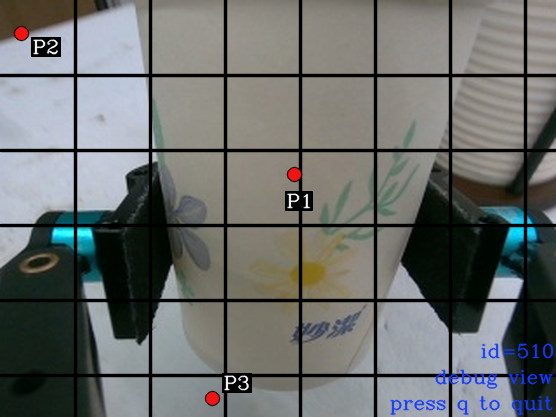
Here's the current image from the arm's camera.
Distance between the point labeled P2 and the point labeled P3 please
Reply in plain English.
The vector from the point labeled P2 to the point labeled P3 has a length of 191.3 cm.
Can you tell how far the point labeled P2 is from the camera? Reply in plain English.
The distance between the lens and the point labeled P2 is 150.9 cm.
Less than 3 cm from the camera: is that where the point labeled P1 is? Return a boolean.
False
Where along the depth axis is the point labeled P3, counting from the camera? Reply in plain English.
The camera sees the point labeled P3 at a depth of 13.2 cm.
